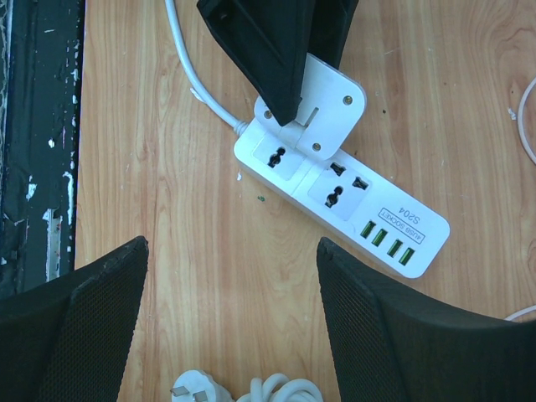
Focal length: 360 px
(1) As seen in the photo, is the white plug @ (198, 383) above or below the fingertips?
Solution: In the photo, the white plug @ (198, 383) is below the fingertips.
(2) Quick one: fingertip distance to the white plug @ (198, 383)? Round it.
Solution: Around 15 centimeters, I'd say.
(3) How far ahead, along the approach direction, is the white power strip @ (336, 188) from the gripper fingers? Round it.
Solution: 9 centimeters ahead.
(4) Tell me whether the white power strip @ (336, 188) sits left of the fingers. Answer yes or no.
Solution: No.
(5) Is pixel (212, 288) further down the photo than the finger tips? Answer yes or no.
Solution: Yes.
